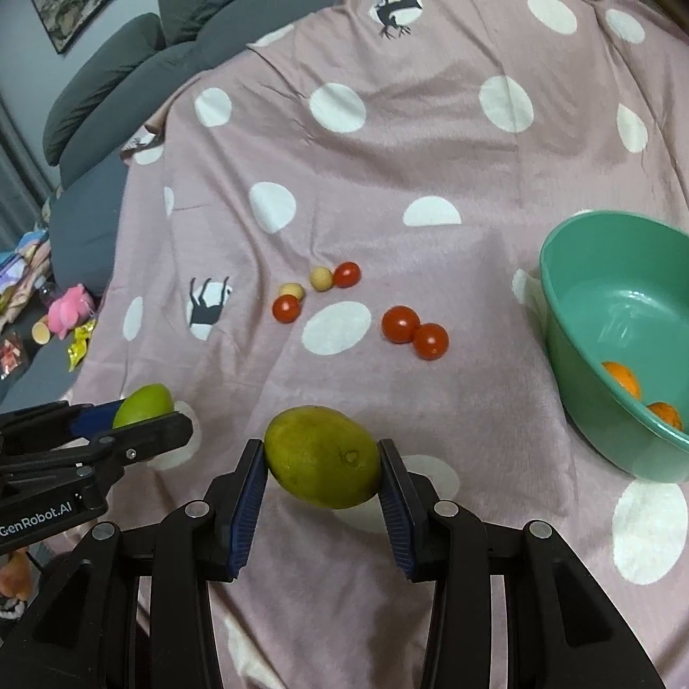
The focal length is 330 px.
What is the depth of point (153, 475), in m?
0.221
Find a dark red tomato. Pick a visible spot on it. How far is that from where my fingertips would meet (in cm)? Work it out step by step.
Where the fingertips would meet: pixel (323, 453), depth ≈ 12.9 cm
Dark red tomato: pixel (400, 321), depth ≈ 25.2 cm
Forward = object depth − fingertip depth = 25.2 − 12.9 = 12.3 cm
Right of the fingertips ≈ 6.2 cm
Down from the fingertips ≈ -6.9 cm
Straight-line distance = √(forward² + right² + down²) = √(12.3² + 6.2² + (-6.9)²) = 15.4 cm
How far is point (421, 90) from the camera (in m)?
0.259
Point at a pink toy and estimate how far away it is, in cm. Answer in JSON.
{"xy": [68, 312], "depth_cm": 60.2}
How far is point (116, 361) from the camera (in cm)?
43.0
